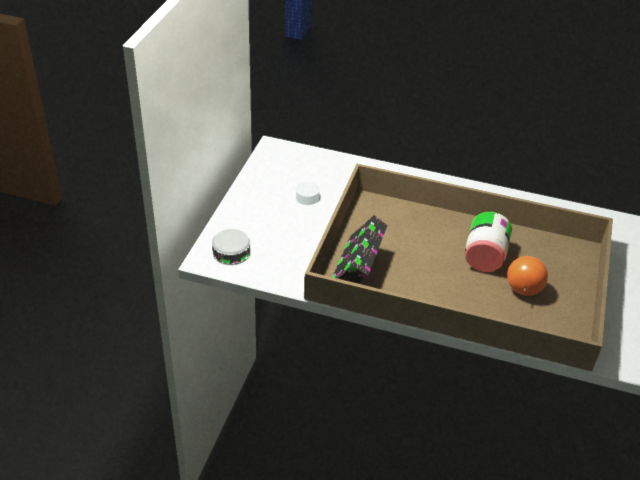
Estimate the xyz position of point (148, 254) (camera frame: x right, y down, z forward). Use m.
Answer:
(-0.647, 0.055, 3.233)

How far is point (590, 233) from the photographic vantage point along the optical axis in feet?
6.437

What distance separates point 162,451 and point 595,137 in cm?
244.5

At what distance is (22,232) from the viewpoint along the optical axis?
10.825 ft

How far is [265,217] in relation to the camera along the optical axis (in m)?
2.002

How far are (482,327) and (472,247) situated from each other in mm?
211

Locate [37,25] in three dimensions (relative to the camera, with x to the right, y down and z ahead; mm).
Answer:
(-1482, -1126, 4495)

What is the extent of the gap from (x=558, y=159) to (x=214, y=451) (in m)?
2.064

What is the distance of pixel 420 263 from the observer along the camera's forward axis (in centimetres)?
190.0

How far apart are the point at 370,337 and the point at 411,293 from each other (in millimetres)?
1156

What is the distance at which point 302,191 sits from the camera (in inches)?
80.09

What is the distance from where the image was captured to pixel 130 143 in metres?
3.752

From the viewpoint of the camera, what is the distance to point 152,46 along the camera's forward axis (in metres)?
1.577

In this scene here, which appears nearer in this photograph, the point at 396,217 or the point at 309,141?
the point at 396,217

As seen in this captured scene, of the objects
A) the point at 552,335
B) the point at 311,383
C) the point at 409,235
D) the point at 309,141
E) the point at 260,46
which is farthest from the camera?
the point at 260,46

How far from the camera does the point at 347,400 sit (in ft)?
9.057
